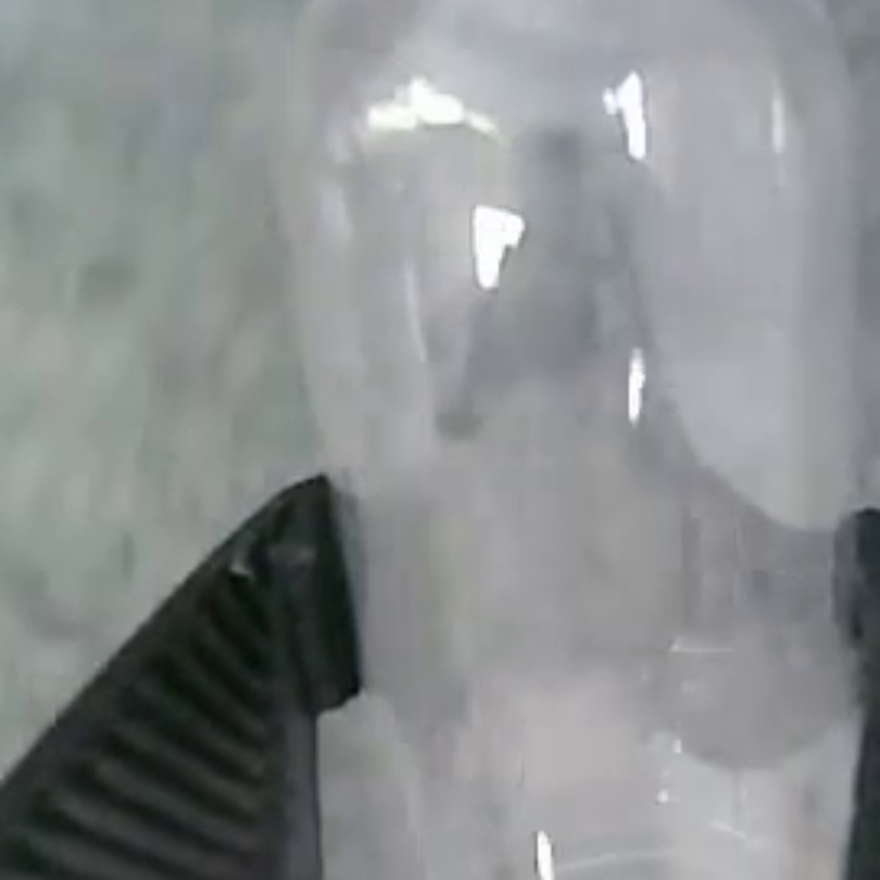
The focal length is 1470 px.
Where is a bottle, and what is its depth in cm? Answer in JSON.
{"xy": [568, 148], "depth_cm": 13.7}
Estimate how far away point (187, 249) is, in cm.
15.6
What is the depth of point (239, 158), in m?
0.154
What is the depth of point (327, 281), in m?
0.156
